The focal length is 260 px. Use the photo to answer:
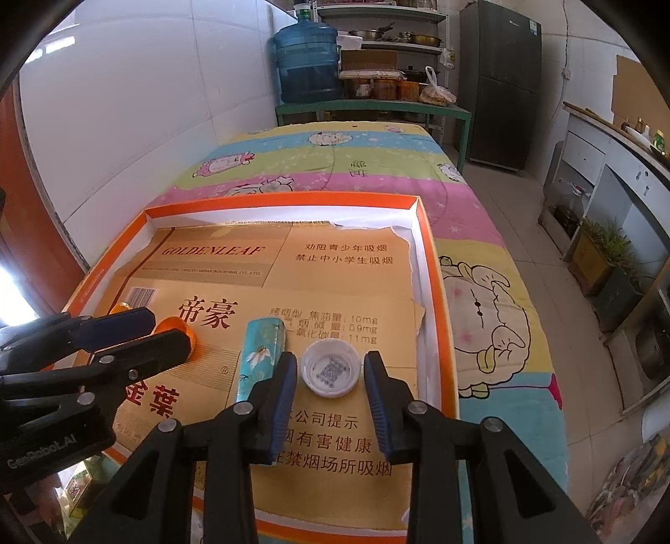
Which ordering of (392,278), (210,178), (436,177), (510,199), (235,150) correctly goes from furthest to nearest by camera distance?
1. (510,199)
2. (235,150)
3. (210,178)
4. (436,177)
5. (392,278)

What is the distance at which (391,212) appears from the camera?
20.7cm

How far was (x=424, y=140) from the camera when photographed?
424mm

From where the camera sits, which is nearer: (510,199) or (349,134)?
(349,134)

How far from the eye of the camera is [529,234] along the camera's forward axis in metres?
1.049

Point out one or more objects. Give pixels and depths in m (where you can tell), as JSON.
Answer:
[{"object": "blue water jug", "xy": [308, 63]}, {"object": "teal tube", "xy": [261, 358], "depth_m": 0.128}, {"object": "striped cartoon cloth", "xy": [335, 168], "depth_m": 0.323}, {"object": "tray", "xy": [436, 301], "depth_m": 0.135}, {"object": "white cap", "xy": [332, 373], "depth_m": 0.128}]

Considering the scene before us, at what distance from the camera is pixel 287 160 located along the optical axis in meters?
0.360

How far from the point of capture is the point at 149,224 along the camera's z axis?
0.243 m

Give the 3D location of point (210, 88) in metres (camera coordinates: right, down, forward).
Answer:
(-0.301, -0.505, 0.432)

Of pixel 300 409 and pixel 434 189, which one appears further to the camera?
pixel 434 189

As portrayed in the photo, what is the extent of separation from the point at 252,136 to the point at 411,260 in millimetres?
559

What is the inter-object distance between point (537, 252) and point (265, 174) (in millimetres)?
1261

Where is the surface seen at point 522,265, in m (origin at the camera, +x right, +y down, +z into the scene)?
(0.843, -0.118, 0.905)

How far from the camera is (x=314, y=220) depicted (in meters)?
0.226

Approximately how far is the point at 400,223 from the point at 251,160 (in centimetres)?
31.2

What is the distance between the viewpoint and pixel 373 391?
0.096 meters

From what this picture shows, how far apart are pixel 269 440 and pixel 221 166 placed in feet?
1.493

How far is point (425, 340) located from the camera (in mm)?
143
